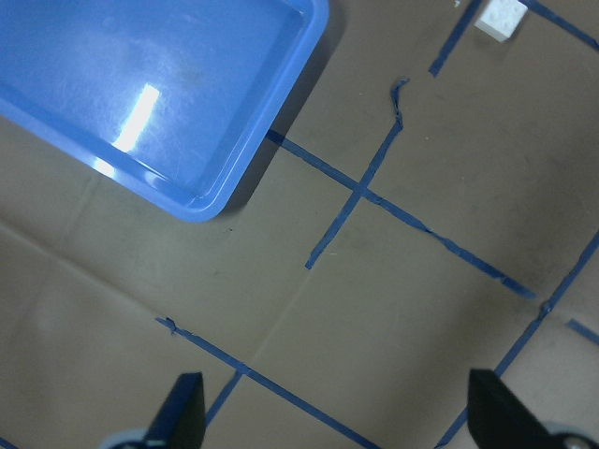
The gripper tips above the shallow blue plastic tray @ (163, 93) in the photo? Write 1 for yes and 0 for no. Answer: 0.
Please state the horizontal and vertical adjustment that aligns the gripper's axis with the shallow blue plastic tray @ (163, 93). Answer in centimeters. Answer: It's 15.7cm left and 16.1cm up.
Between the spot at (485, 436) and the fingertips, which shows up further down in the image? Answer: In the image, the spot at (485, 436) appears further down.
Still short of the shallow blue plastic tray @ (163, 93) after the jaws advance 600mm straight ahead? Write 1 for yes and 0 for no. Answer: 0
